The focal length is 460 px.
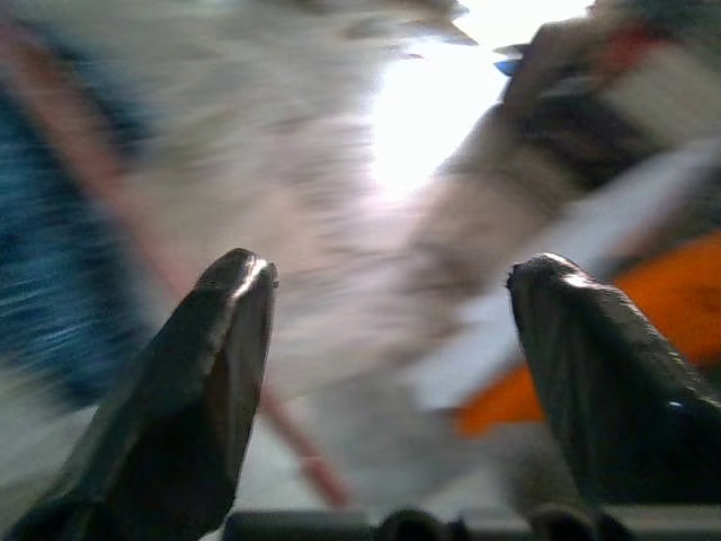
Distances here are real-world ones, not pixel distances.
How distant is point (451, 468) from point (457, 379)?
0.194 m

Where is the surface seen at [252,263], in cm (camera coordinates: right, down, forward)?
(-2.2, 0.0, 9.3)

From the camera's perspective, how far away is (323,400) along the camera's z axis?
94.6cm

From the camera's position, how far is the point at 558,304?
0.266 ft

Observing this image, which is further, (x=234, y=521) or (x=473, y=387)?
(x=473, y=387)

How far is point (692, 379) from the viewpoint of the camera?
6.1 cm

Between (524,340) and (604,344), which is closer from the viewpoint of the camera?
(604,344)

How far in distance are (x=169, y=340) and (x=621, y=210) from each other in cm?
105.4

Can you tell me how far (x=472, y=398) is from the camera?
0.923m

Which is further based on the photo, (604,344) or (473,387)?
(473,387)

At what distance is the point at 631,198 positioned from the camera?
37.43 inches

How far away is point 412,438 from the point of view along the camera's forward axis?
3.187ft

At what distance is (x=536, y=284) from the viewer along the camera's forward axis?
92mm

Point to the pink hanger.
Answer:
(99, 171)

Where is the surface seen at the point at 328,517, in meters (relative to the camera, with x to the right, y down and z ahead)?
(-0.004, 0.030, 0.054)

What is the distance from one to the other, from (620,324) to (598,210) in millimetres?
1020

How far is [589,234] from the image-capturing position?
95.1cm

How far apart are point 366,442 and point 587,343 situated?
92.8 cm
